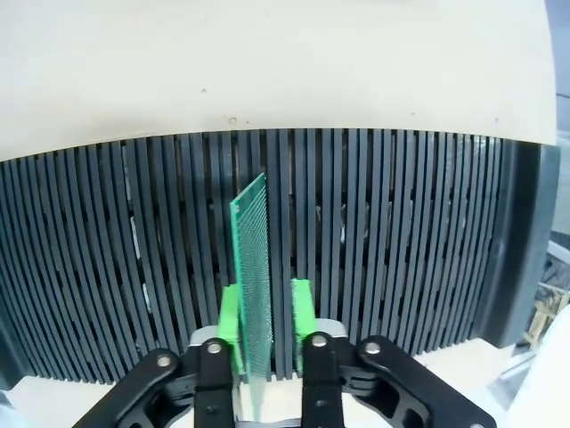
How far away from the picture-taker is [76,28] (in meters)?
0.152

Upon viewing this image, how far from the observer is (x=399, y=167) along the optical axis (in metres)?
0.188

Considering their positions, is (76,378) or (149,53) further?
(76,378)

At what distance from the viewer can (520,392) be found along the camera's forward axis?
36.6 centimetres

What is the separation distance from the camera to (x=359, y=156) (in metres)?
0.183

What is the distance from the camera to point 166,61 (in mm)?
171

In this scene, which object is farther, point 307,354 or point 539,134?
point 539,134

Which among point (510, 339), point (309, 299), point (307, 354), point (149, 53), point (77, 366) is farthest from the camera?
point (510, 339)

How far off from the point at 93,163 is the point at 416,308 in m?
0.239

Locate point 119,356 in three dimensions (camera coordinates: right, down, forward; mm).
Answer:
(-121, 98, 199)

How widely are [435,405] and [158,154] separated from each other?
6.65 inches

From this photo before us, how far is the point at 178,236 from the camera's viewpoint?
181 millimetres

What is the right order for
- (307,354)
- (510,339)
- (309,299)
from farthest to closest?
(510,339)
(309,299)
(307,354)

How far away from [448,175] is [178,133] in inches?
6.88

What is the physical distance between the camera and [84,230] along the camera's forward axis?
17.0cm

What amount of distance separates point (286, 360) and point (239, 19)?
9.01 inches

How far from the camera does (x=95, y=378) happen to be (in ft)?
0.669

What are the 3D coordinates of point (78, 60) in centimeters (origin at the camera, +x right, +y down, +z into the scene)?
(-13.4, -10.4, 15.9)

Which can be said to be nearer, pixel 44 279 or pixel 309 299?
pixel 309 299

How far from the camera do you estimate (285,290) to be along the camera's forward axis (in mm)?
199

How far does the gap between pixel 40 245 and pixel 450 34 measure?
1.056 ft

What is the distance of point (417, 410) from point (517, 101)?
0.259m

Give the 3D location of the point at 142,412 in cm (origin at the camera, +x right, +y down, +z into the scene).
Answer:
(-4.3, 5.7, 7.8)
